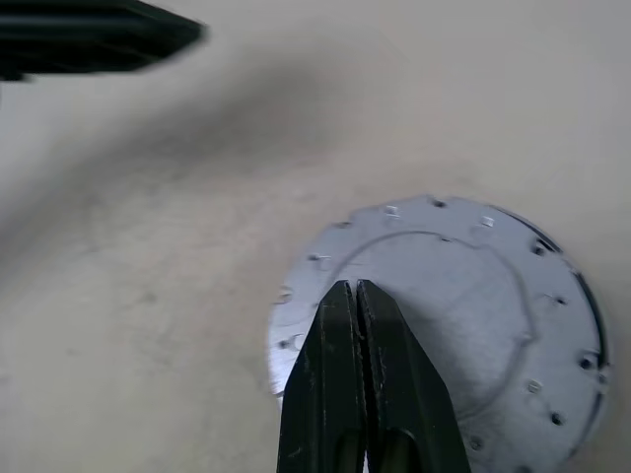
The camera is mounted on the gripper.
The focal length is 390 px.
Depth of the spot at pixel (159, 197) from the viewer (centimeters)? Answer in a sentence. The camera is 19.5 cm from the spot at pixel (159, 197).
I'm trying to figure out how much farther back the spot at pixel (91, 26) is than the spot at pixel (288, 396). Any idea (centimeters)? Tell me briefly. 4.4 cm farther.
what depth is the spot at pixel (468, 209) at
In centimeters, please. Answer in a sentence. The depth is 10.5 cm.
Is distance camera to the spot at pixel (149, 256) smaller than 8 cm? no
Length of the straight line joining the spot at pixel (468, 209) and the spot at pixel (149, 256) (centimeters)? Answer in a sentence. My estimate is 13.6 cm.
